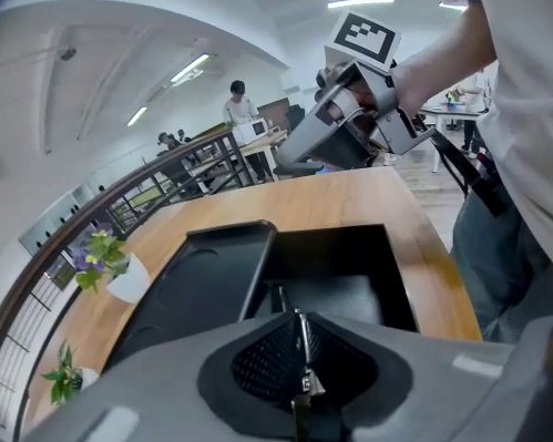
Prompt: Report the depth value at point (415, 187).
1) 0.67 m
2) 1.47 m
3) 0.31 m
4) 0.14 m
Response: 2

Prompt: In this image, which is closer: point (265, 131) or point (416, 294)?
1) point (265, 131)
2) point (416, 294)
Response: 2

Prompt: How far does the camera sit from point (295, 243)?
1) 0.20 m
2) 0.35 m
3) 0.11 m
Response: 1

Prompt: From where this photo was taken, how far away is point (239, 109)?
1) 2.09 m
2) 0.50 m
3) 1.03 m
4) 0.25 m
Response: 1

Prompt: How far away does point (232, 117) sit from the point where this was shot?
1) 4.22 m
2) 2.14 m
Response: 2

